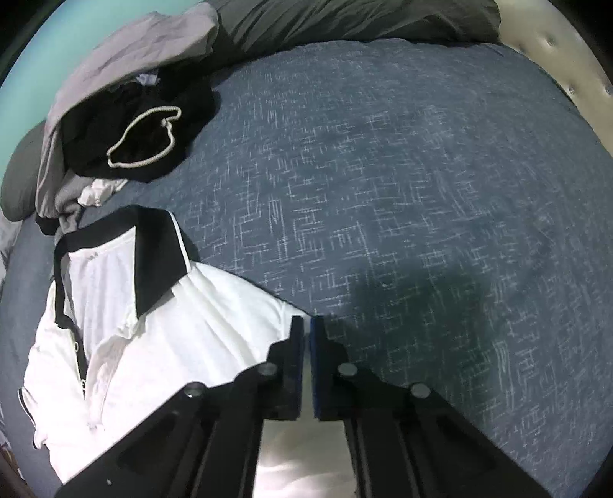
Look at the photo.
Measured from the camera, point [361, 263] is 15 centimetres away.
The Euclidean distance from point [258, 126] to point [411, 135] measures 16 centimetres.
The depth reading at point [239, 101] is 27 centimetres.
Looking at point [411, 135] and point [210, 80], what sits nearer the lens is point [411, 135].
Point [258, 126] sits 23 centimetres from the camera.
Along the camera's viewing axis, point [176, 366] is 13 centimetres out.
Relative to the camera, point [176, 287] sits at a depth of 16 centimetres.
